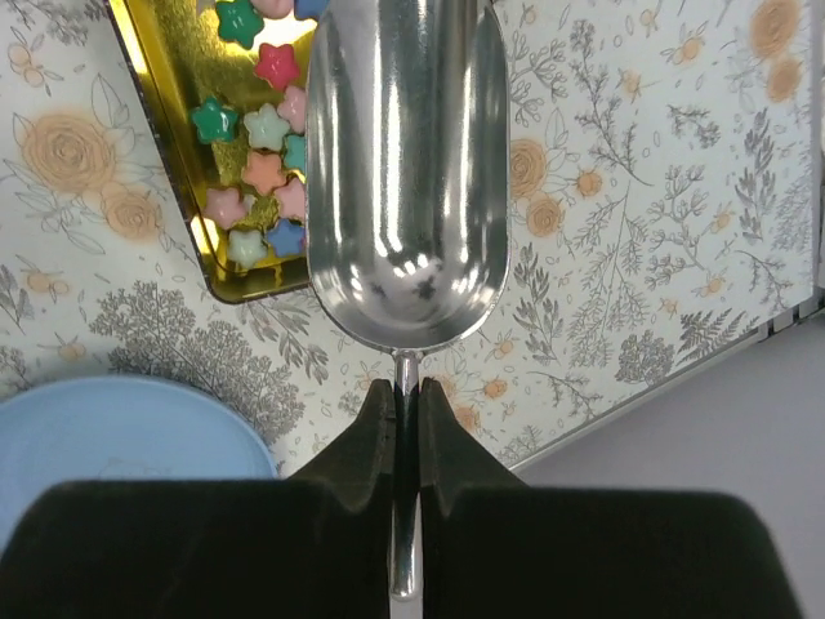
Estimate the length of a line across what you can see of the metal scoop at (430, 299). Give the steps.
True size ~ 4.8 cm
Opposite edges: (320, 299), (496, 299)
Size in the image = 496 - 320 = 176 px
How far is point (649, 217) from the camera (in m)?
0.386
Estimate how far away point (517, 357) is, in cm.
41.0
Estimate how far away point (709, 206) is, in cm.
39.7
